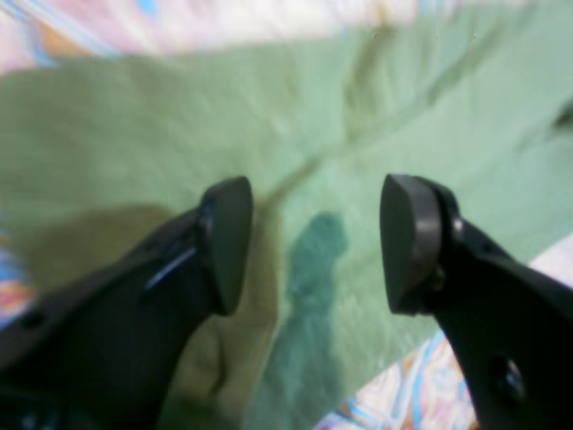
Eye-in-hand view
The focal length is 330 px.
more remote of the spot at pixel [406, 402] and the spot at pixel [474, 160]	spot at pixel [474, 160]
deeper object, the spot at pixel [266, 188] vs the spot at pixel [458, 398]	spot at pixel [458, 398]
camera-to-spot at pixel [354, 292] distance (cm)	17.1
